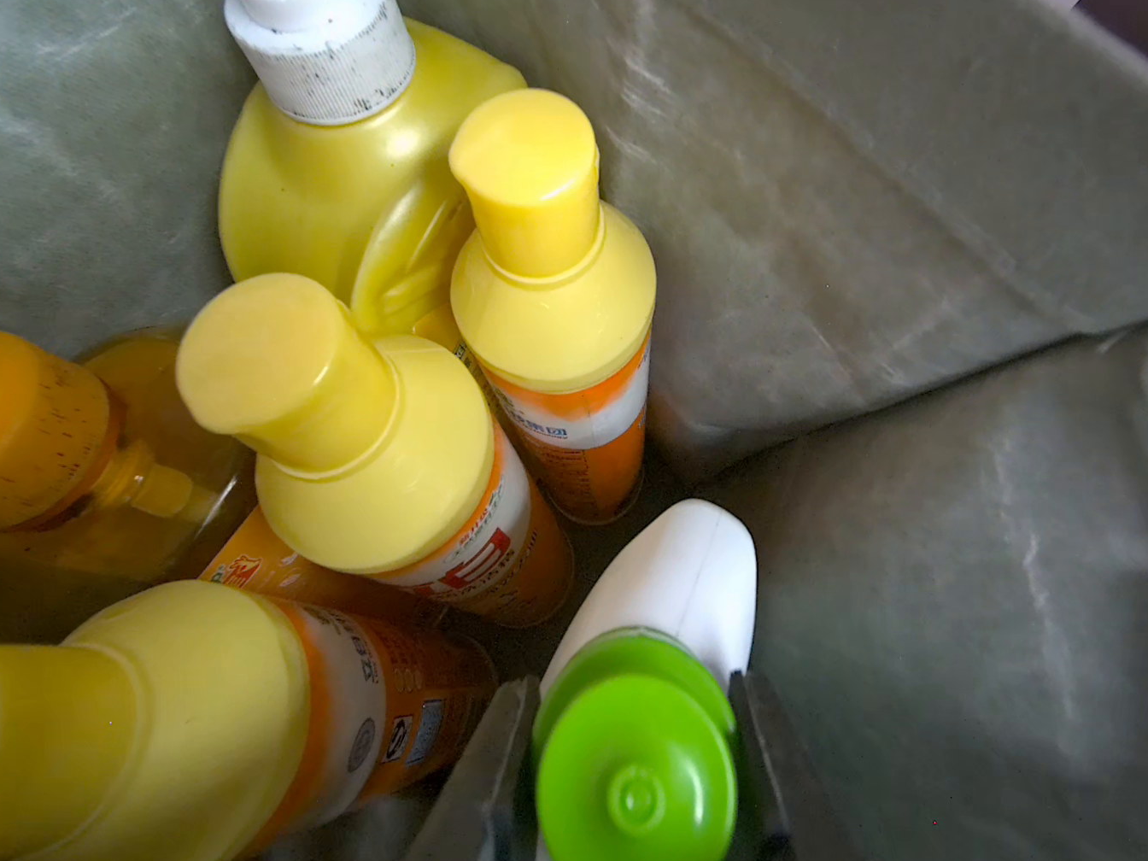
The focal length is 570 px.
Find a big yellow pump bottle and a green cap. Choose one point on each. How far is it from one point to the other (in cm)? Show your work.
Big yellow pump bottle: at (341, 198), depth ≈ 14.8 cm
Green cap: at (631, 732), depth ≈ 7.1 cm
Gap in the image plane ≈ 11.4 cm
Depth gap = 14.8 - 7.1 = 7.7 cm
Straight-line distance = √(gap in the image plane² + depth gap²) = √(11.4² + 7.7²) = 13.8 cm
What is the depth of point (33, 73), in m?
0.122
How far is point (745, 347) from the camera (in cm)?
16.1
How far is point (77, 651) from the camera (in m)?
0.092
